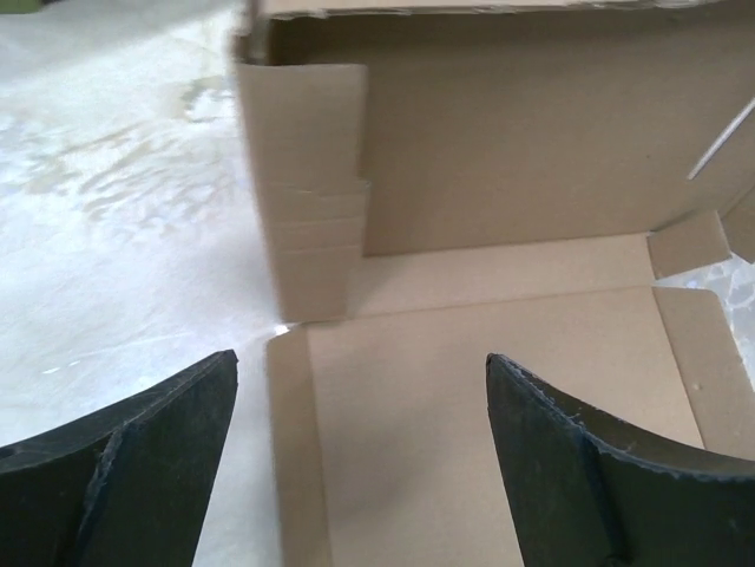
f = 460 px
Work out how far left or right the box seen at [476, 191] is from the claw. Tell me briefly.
4.7 centimeters to the right, more or less.
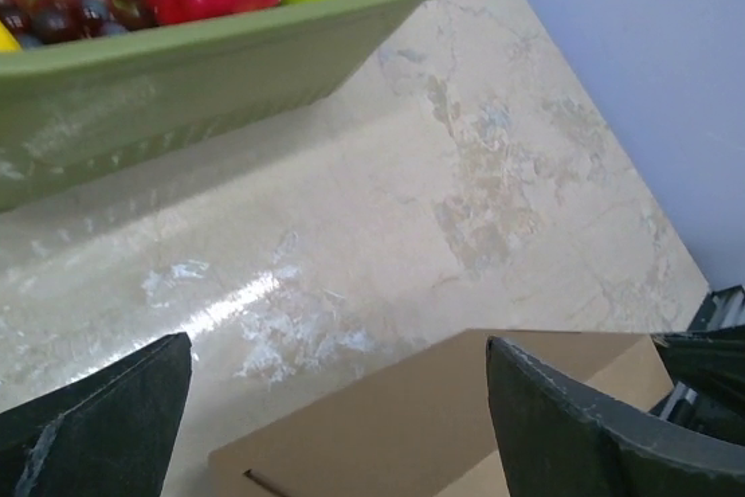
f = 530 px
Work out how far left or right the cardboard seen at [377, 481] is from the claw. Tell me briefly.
1.3 centimeters to the right, more or less.
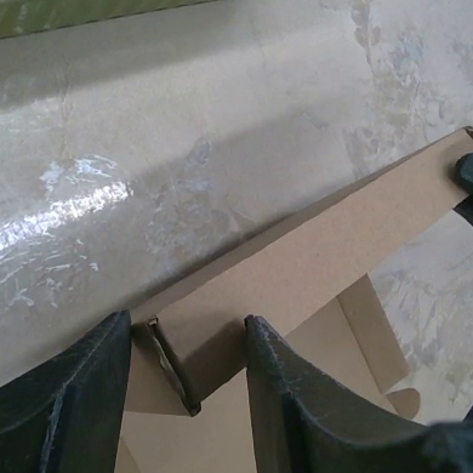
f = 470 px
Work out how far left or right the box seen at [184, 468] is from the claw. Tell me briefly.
0.8 centimeters to the left, more or less.
